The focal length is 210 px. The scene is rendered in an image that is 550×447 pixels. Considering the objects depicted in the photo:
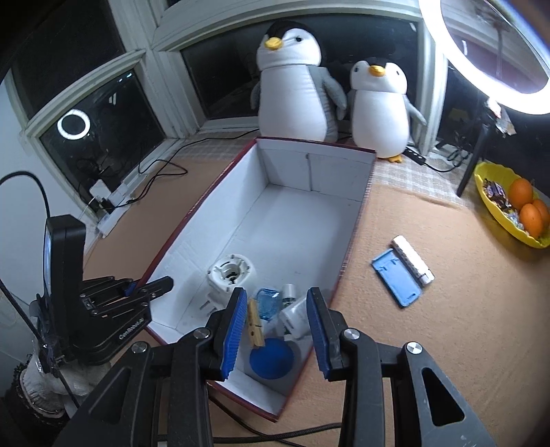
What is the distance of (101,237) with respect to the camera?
428mm

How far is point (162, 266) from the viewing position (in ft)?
0.720

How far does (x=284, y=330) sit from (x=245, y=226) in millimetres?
180

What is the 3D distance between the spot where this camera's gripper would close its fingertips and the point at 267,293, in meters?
0.131

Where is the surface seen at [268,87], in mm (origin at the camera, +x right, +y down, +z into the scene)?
(-14, -303, 345)

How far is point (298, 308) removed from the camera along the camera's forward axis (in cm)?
21.7

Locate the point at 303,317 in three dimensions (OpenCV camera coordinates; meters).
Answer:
(0.028, 0.082, 0.212)

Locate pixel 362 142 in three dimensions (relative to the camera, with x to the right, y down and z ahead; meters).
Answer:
(0.174, -0.194, 0.369)

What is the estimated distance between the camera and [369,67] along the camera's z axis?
251mm

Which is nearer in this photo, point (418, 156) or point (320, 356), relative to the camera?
point (320, 356)

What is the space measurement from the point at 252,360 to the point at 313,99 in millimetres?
435

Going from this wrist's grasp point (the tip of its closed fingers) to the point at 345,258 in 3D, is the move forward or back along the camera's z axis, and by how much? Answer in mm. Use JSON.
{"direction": "forward", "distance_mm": 41}

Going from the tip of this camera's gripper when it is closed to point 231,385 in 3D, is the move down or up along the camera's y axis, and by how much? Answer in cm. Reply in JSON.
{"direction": "down", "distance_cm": 8.8}

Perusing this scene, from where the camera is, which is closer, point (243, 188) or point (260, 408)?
point (260, 408)

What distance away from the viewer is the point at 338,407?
0.174 metres

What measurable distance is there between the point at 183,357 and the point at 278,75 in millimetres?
436

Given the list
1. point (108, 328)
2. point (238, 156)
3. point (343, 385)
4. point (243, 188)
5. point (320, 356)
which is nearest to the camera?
point (320, 356)

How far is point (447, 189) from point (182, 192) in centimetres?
56.6

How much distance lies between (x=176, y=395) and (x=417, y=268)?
29.1 centimetres

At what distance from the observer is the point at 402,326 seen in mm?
211

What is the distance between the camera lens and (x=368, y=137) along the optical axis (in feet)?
1.146

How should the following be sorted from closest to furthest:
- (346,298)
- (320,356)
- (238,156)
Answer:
(320,356), (346,298), (238,156)

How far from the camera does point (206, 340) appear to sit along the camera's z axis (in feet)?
0.243

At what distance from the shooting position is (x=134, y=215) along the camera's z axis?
44.2 centimetres

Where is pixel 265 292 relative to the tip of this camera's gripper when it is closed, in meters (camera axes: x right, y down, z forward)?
(-0.014, 0.029, 0.129)

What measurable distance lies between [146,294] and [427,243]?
14.70 inches

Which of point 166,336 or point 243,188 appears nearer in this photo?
point 166,336
